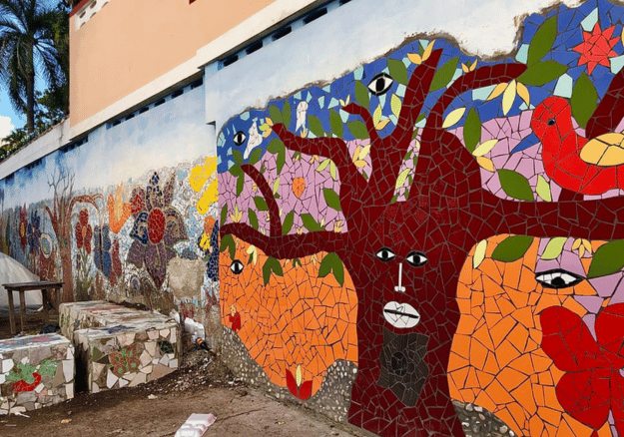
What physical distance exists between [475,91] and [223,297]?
2948 millimetres

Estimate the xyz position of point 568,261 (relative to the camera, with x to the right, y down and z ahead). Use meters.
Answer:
(1.16, 0.20, 2.35)

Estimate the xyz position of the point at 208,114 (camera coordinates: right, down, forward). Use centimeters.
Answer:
(-98, -98, 488)

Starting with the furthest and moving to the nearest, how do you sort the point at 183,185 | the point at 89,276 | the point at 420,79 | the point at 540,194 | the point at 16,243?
the point at 16,243 → the point at 89,276 → the point at 183,185 → the point at 420,79 → the point at 540,194

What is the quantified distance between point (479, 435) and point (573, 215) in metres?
1.23

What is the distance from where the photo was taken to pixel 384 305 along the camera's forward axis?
320 centimetres

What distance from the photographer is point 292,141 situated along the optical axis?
3.87 m

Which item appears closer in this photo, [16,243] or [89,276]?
[89,276]

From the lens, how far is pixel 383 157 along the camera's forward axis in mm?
3199

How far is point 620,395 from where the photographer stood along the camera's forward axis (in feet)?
7.25

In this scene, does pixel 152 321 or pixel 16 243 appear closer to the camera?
pixel 152 321

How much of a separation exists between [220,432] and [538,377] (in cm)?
207

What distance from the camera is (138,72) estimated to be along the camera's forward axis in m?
6.46

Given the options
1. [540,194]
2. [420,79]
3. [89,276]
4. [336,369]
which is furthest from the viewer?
[89,276]

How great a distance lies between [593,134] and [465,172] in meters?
0.65

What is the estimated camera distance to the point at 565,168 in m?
2.37

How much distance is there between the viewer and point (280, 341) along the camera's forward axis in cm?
399

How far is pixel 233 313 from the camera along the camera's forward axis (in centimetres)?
455

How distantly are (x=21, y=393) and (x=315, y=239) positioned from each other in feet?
8.63

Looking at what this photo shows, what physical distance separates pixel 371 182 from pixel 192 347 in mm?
2950

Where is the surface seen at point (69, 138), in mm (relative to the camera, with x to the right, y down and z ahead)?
(-3957, -1311, 8453)

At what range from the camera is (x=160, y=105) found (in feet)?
19.8

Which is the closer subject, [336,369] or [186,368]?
[336,369]
